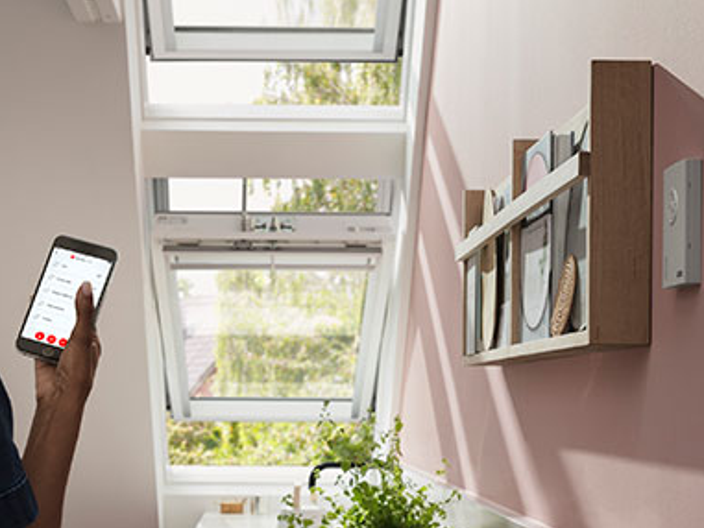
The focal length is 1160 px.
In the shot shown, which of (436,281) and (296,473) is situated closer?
(436,281)

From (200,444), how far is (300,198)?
3.78 ft

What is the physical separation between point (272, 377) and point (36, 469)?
3.35 m

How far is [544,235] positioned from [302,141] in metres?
1.85

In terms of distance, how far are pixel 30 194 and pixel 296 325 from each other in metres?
1.27

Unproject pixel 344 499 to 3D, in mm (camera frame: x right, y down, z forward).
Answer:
(-26, 791, 3897)

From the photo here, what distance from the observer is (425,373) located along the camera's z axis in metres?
3.23

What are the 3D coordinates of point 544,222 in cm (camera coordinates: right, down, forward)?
(27, -6, 164)

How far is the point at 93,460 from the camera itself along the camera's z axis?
12.2 ft

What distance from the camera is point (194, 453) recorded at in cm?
440

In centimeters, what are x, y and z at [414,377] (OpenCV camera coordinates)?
(19, 34, 347)

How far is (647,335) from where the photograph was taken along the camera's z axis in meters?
1.31

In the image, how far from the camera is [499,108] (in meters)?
2.19

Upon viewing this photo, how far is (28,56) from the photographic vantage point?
2898 millimetres

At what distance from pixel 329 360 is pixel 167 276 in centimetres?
73

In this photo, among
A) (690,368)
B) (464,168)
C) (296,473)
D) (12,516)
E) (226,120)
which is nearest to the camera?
(12,516)

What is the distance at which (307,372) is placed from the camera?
4286 millimetres

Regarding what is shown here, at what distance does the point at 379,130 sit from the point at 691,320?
2.34m

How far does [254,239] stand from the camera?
151 inches

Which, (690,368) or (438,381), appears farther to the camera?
(438,381)

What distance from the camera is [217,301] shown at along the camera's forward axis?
4079mm

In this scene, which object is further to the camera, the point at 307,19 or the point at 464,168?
the point at 307,19

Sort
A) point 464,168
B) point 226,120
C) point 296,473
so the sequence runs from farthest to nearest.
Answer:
point 296,473
point 226,120
point 464,168
